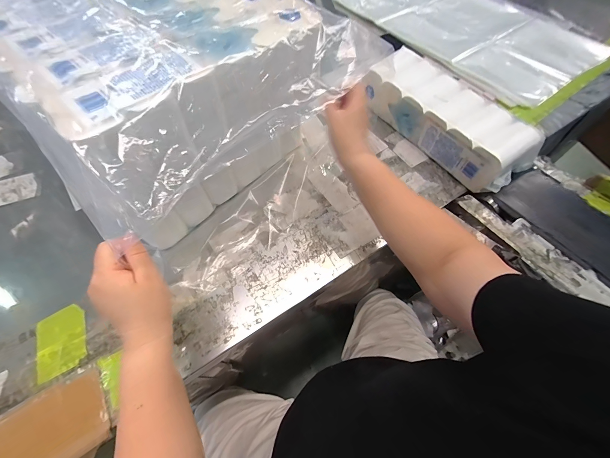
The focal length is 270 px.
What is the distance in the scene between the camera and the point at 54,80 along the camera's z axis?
32.1 centimetres

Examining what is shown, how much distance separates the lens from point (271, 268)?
479 mm

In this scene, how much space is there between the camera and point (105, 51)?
1.158 ft

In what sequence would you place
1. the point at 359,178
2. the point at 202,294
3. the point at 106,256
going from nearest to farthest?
1. the point at 106,256
2. the point at 359,178
3. the point at 202,294

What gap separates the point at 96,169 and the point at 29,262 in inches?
15.34

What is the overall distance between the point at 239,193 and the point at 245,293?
0.212 metres

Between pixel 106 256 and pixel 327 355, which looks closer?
pixel 106 256

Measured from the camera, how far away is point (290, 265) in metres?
0.482

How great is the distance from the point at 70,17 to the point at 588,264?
36.06 inches

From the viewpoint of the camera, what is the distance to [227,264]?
18.87 inches

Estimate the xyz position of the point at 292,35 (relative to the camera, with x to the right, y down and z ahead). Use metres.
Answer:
(-0.017, -0.268, 0.374)

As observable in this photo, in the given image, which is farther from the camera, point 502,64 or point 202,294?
point 502,64

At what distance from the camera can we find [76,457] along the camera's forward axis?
1.226ft

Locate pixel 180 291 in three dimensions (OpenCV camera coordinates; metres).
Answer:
(-0.212, 0.106, 0.459)

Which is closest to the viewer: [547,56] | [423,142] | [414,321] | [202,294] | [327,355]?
[202,294]

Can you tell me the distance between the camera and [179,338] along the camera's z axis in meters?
0.425

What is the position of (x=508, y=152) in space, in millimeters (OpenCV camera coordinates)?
(437, -165, 579)

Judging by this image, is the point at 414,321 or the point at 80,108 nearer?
the point at 80,108

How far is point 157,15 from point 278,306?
18.76 inches

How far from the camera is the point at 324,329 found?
3.797 ft

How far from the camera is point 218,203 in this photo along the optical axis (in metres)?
0.540

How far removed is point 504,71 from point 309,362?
1167 mm

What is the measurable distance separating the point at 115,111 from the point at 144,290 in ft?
0.650
